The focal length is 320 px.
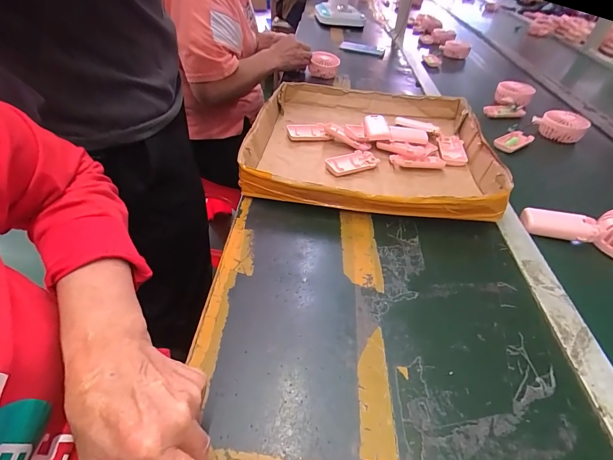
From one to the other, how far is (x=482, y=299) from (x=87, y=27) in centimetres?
51.4

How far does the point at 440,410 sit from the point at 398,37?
49.75 inches

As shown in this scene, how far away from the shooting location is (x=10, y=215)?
9.92 inches

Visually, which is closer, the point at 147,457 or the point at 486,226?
the point at 147,457

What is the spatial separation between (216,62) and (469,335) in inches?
23.82

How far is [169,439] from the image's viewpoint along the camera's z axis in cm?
19.1

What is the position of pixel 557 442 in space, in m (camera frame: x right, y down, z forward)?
(0.224, 0.190, 0.287)

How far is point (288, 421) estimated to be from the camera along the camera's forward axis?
0.942 feet

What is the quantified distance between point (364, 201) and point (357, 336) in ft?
0.62

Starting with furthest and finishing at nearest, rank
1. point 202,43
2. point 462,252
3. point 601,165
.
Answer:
point 601,165
point 202,43
point 462,252

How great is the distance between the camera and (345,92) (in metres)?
0.67

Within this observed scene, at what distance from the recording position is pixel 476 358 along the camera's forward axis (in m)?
0.34

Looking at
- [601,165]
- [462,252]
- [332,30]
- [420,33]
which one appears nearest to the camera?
[462,252]

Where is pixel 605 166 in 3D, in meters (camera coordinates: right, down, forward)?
(0.696, -0.147, 0.749)

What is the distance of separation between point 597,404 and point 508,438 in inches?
4.01

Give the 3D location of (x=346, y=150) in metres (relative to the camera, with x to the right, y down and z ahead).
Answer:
(0.073, -0.146, 0.593)

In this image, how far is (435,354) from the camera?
0.34 metres

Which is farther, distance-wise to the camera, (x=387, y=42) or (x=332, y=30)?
(x=387, y=42)

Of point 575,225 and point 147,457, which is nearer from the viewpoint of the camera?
point 147,457

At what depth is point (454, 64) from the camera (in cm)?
103.9

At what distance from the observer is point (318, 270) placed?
1.340ft

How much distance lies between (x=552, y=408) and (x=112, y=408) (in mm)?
376

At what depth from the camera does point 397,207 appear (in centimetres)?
45.3
